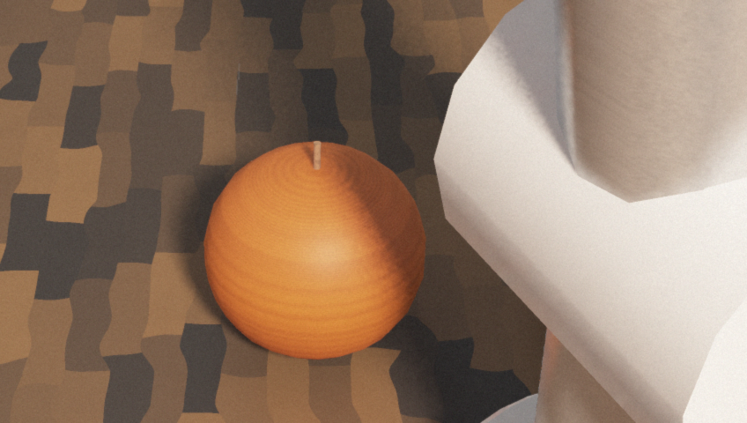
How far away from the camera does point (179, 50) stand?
0.751m

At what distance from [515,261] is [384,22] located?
379 millimetres

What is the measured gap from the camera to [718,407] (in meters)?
0.366

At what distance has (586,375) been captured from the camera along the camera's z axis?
0.420m

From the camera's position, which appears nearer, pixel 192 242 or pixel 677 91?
pixel 677 91

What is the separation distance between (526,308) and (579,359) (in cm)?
21.1

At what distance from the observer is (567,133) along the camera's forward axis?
0.389 meters

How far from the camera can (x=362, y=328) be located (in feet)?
1.833

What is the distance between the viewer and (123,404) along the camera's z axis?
568 millimetres

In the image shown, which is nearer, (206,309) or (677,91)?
(677,91)

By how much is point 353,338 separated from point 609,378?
180 millimetres

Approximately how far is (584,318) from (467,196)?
0.174ft

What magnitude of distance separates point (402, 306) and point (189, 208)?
0.128 meters

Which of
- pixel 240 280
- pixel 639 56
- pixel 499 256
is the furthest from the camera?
pixel 240 280

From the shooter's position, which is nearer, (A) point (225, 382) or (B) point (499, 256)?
(B) point (499, 256)

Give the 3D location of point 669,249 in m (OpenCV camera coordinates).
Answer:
(0.065, 0.008, 0.364)

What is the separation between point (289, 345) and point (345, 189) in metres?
0.056

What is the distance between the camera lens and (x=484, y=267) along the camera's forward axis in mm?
635

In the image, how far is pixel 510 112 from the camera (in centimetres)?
40.8

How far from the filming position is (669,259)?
363 millimetres

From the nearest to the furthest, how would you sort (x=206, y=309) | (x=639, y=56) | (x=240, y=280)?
(x=639, y=56)
(x=240, y=280)
(x=206, y=309)

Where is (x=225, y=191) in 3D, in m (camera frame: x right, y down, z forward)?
(-0.051, -0.007, 0.570)

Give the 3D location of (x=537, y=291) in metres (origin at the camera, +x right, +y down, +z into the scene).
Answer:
(0.041, 0.020, 0.409)
